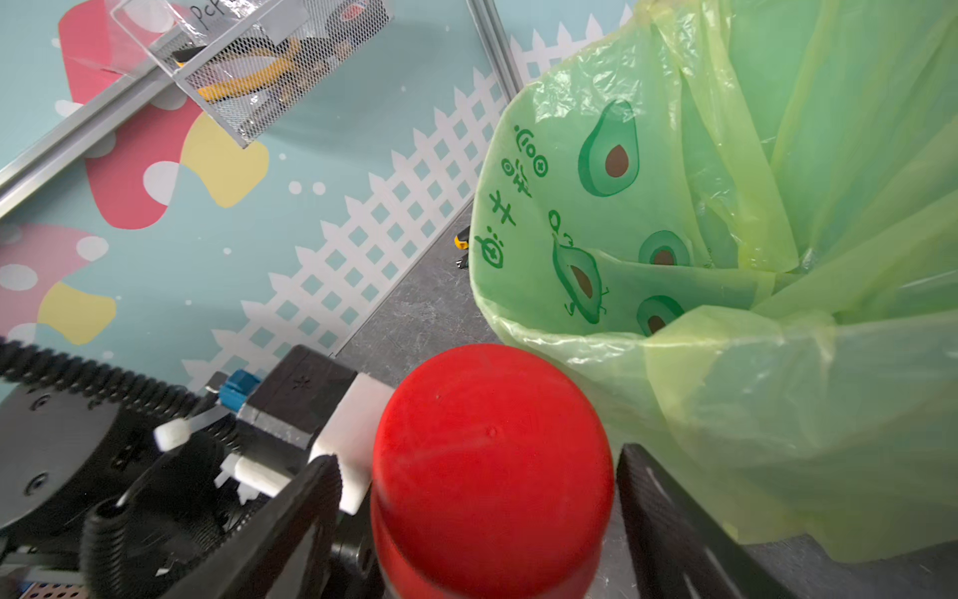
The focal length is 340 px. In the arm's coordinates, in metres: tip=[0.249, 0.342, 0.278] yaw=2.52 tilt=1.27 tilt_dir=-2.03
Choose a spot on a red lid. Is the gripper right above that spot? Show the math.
Red lid: pixel (494, 479)
Spot straight below the gripper: (473, 481)
Error right in the picture ≈ 0.012 m
Error up in the picture ≈ -0.004 m
Picture right, in the arm's axes = (cos(yaw), sin(yaw)) = (cos(2.52), sin(2.52)) = (-0.813, 0.582)
Picture up, in the arm's axes = (-sin(yaw), cos(yaw)) = (-0.582, -0.813)
Move = error right × picture right + error up × picture up = 0.012 × (-0.813, 0.582) + (-0.004) × (-0.582, -0.813) = (-0.007, 0.010) m
New position = tip + move = (0.249, 0.342) + (-0.007, 0.010) = (0.242, 0.352) m
Distance to move = √((-0.007)² + 0.010²) = 0.012 m
Lined up (within 0.02 m)? 0.012 < 0.02, so yes
